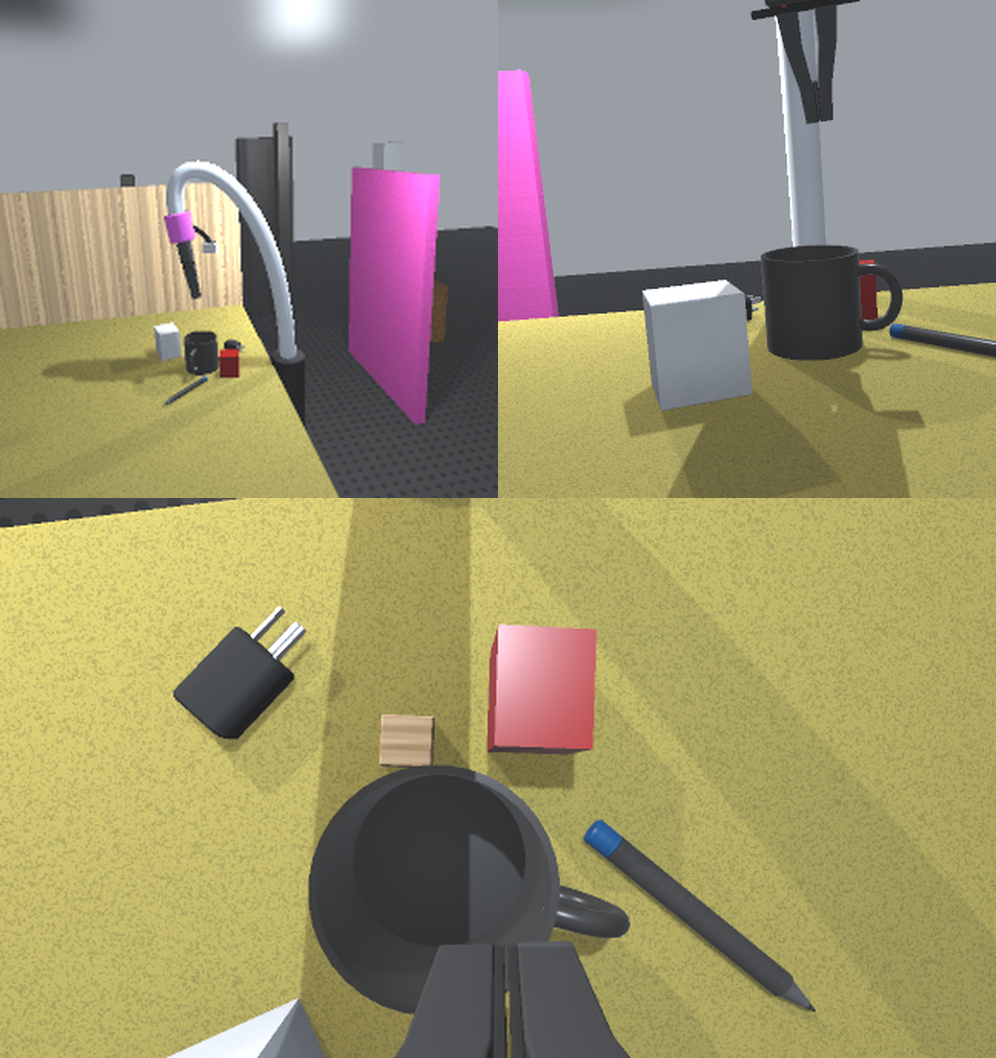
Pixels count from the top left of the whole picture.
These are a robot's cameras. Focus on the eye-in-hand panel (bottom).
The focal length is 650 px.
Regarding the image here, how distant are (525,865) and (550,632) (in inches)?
4.29

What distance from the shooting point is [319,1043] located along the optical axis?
0.305 m

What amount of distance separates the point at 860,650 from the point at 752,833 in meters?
0.107

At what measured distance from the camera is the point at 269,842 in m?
0.303

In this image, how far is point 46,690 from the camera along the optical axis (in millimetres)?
297

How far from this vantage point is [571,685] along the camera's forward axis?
0.255 m

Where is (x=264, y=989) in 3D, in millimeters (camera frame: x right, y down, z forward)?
(-108, 98, 303)

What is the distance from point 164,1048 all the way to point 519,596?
267 mm

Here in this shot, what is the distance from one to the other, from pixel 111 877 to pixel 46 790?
0.160 feet

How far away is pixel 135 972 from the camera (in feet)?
0.982

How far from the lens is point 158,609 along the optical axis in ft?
0.984

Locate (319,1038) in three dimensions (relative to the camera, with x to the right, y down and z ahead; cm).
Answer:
(-8.3, 12.1, 30.5)

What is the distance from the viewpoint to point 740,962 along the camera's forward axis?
308 millimetres

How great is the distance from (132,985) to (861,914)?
1.146ft

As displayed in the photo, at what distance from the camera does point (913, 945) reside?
1.067 ft

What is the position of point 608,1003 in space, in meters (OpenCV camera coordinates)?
(0.054, 0.109, 0.314)

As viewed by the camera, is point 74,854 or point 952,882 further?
point 952,882

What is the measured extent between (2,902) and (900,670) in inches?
17.36

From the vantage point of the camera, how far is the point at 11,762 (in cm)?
29.5

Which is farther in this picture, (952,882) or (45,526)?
(952,882)
